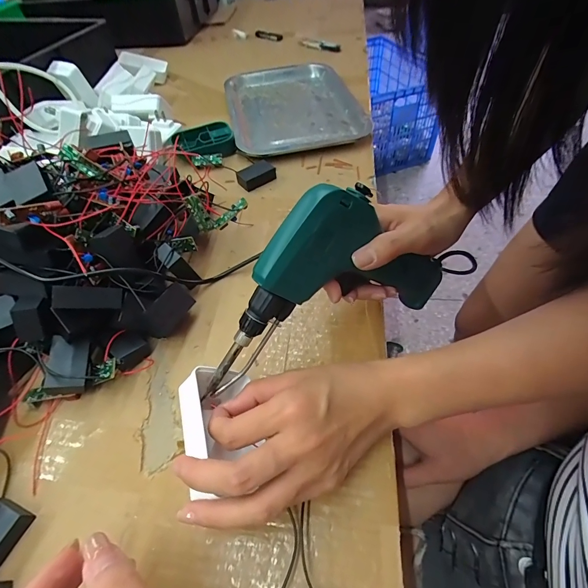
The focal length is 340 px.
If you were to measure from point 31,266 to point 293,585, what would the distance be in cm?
31.3

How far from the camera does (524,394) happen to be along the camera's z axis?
8.50 inches

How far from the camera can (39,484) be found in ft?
0.84

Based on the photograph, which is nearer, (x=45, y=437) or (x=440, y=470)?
(x=45, y=437)

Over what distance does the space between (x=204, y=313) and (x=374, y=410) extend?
19.5 centimetres

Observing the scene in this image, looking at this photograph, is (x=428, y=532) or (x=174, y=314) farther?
(x=428, y=532)

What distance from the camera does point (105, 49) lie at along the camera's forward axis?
2.306 ft

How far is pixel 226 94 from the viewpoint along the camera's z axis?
639 millimetres

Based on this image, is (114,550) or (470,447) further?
(470,447)

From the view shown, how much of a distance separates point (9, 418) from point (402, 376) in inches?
12.87

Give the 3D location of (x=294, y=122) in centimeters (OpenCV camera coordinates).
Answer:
(0.0, -29.1, 57.4)

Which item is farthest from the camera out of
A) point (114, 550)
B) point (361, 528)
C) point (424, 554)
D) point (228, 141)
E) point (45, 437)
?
point (228, 141)

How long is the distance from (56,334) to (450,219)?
345 mm

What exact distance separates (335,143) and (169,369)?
395 millimetres

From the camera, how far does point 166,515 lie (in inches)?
9.42

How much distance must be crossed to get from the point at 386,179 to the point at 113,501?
1.84m

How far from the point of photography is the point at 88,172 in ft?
1.12

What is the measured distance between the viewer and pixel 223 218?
0.36m

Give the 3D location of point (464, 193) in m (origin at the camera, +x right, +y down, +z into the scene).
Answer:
(0.147, -0.087, 0.293)

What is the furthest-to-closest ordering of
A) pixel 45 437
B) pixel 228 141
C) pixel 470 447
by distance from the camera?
pixel 228 141, pixel 470 447, pixel 45 437

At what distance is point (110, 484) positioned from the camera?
0.828 feet

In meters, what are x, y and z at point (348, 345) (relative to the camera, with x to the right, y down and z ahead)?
(0.050, 0.048, 0.312)

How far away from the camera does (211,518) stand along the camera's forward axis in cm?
18.9
